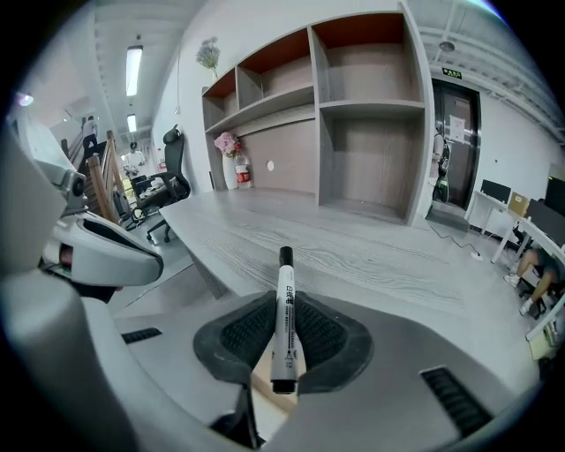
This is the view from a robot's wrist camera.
is the worktop at [379, 256] more distant from the lens than the point at [316, 319]

yes

camera to the point at [295, 331] distance pls

9.4 cm

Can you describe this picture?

A gripper holds a marker pen upright in front of a pale wood-grain desk with built-in shelves, in a white room with office chairs, other desks and a dark door in the background.

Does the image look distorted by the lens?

Yes, it has a wide fisheye look, with curved lines and dark corners.

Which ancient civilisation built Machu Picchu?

The Inca built Machu Picchu, in what is now Peru.

